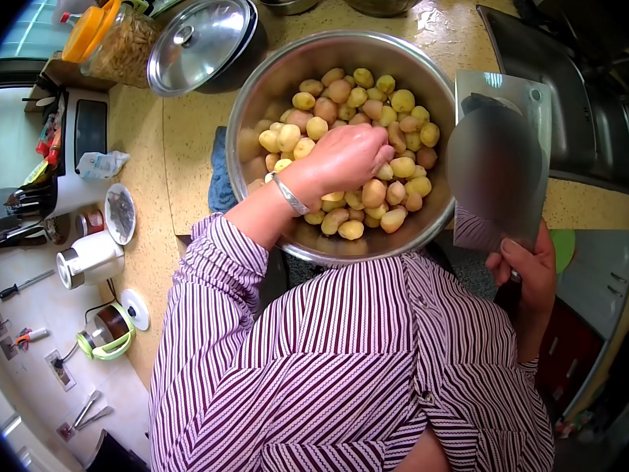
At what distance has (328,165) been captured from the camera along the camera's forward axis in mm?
256

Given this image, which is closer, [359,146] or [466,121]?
[359,146]

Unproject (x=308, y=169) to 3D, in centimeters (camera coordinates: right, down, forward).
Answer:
(-0.7, -7.2, 25.6)

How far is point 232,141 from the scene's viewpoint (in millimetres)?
319

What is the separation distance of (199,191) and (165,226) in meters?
0.141

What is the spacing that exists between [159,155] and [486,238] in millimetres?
672

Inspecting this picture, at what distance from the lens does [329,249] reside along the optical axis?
387 millimetres

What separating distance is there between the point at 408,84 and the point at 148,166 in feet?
1.985

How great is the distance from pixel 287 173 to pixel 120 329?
0.825m

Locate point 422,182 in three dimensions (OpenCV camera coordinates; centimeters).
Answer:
(16.1, -8.0, 33.2)

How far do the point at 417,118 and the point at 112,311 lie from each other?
1.058 meters

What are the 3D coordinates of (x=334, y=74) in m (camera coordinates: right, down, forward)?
(0.030, -0.256, 0.321)

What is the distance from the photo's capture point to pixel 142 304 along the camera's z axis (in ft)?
1.939

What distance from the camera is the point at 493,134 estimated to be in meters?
0.295

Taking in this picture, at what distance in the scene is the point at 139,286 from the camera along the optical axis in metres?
0.580

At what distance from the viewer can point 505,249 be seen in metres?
0.199

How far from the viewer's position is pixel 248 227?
0.251m

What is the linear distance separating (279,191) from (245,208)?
0.043m

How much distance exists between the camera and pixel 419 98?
304 mm
